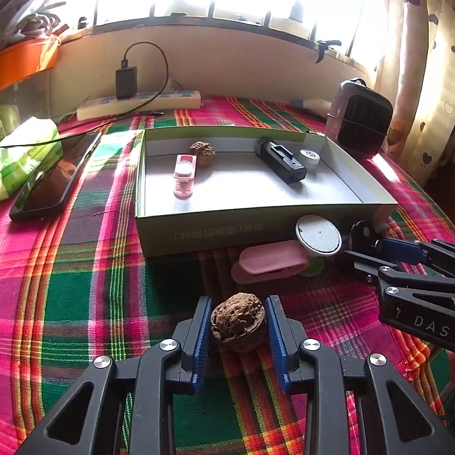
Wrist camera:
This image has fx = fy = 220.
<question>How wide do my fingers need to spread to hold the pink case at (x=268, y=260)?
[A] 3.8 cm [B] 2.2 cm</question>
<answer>[B]</answer>
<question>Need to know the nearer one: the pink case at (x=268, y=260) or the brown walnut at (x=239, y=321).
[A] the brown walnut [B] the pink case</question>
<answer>[A]</answer>
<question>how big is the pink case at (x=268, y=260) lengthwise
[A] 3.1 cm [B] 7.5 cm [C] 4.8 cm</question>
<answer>[C]</answer>
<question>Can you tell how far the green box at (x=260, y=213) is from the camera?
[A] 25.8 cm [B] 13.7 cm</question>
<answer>[B]</answer>
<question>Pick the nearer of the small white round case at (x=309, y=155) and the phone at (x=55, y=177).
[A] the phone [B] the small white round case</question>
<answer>[A]</answer>
